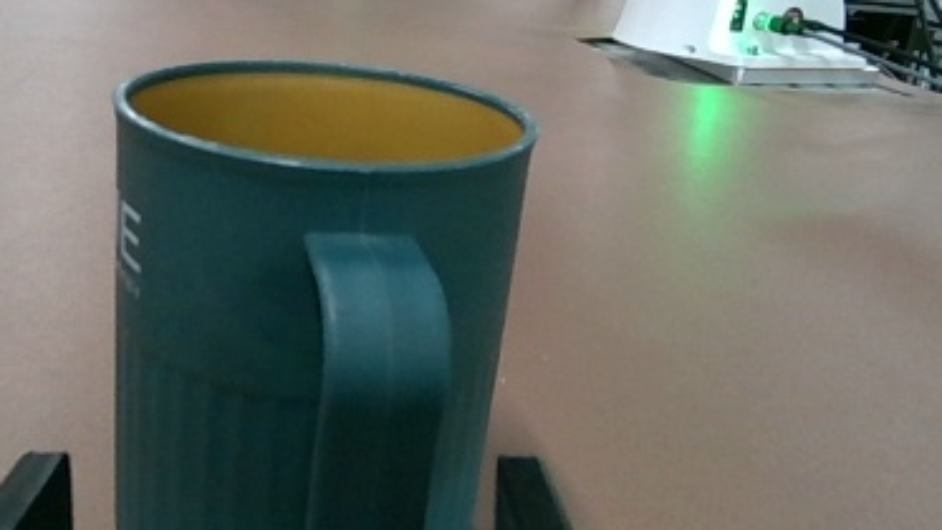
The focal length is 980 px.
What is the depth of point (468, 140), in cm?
20.2
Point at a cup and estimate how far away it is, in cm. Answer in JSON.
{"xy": [261, 362], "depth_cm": 15.5}
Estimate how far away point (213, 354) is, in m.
0.158
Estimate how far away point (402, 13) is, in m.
1.034
